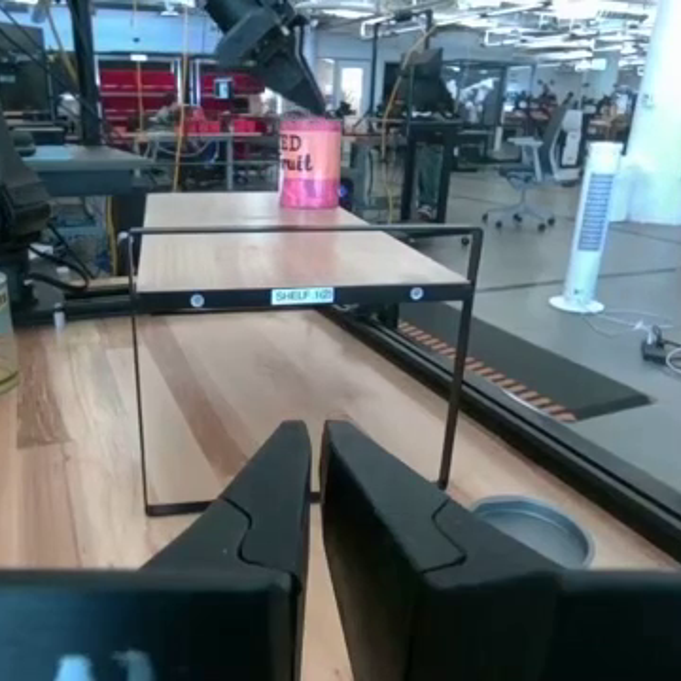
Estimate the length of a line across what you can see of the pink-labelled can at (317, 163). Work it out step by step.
Physical size ≈ 5.3 cm
Edge pixels: (281, 162), (340, 164)
Size in the image = √((340 - 281)² + (164 - 162)²) = 59 px
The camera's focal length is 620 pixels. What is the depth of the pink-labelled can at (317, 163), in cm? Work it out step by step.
Depth = focal length × physical size / size in the image = 620 × 5.3 / 59 = 55.7 cm
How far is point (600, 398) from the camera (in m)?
2.245
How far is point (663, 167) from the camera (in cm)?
419.8
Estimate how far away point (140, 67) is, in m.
3.811
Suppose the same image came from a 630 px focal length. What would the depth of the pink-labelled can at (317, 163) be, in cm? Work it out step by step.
Depth = focal length × physical size / size in the image = 630 × 5.3 / 59 = 56.6 cm
